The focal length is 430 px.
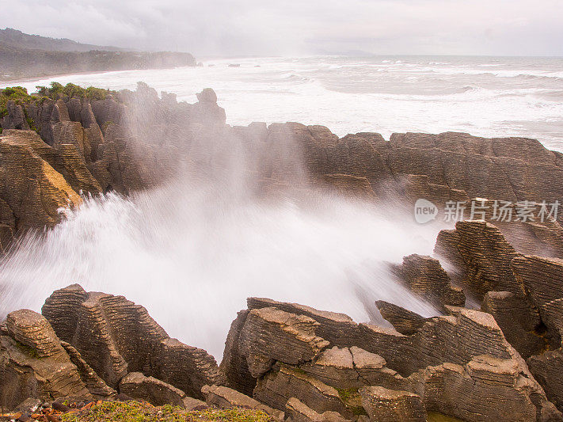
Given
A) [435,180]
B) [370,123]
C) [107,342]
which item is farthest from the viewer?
[370,123]

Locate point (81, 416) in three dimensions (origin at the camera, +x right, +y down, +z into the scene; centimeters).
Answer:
(-229, 237, 489)

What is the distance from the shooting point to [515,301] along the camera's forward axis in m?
6.87

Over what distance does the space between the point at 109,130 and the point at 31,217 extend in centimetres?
389

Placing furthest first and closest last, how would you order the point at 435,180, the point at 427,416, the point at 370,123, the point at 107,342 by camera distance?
the point at 370,123
the point at 435,180
the point at 107,342
the point at 427,416

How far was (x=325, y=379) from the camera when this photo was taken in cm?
548

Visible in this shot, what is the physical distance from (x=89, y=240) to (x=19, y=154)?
7.32 ft

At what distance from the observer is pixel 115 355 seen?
241 inches

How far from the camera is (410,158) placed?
10.6 metres

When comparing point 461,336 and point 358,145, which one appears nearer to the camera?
point 461,336

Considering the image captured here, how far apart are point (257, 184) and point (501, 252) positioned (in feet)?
18.9

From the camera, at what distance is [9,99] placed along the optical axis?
18.6m

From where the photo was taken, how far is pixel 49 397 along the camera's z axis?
527 cm

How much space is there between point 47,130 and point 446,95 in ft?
132

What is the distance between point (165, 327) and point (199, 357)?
7.64ft

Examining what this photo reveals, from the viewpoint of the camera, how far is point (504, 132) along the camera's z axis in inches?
1061

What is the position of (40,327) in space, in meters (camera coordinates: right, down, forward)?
(-3.18, 1.54, 5.61)

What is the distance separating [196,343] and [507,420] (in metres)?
5.31

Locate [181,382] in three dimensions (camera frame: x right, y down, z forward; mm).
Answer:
(-1488, 2548, 6367)

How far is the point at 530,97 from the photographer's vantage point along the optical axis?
41.0m

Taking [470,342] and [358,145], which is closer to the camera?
[470,342]

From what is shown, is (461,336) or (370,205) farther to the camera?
(370,205)

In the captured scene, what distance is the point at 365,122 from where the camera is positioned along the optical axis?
2998 centimetres
